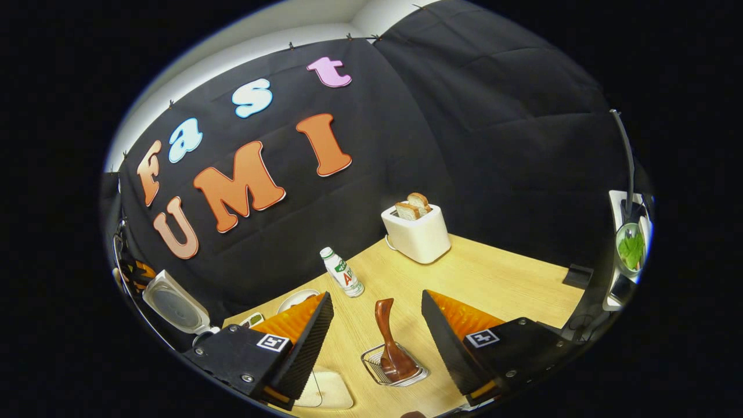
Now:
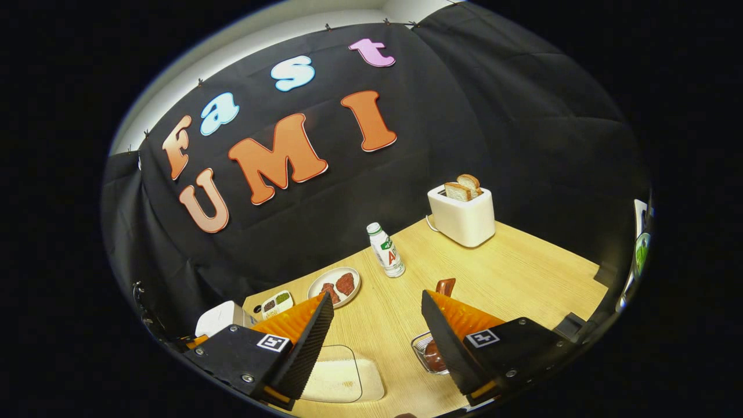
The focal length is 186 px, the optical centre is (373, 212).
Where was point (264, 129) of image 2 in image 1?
[225, 157]
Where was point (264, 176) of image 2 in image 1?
[227, 205]
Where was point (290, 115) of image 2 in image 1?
[248, 143]
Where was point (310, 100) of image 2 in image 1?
[268, 126]
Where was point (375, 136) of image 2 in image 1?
[329, 160]
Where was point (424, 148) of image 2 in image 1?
[378, 169]
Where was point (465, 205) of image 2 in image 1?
[414, 224]
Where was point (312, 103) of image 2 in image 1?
[269, 130]
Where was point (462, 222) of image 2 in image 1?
[413, 240]
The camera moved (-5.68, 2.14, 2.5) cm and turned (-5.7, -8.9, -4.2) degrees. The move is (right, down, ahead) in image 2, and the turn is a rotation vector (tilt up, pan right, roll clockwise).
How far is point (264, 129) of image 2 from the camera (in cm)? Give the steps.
Match in image 1: (225, 157)
Lens distortion: too large to triangulate
Estimated depth ≈ 59.3 cm
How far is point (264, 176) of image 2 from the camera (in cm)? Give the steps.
Match in image 1: (227, 205)
Lens distortion: too large to triangulate
Estimated depth ≈ 66.4 cm
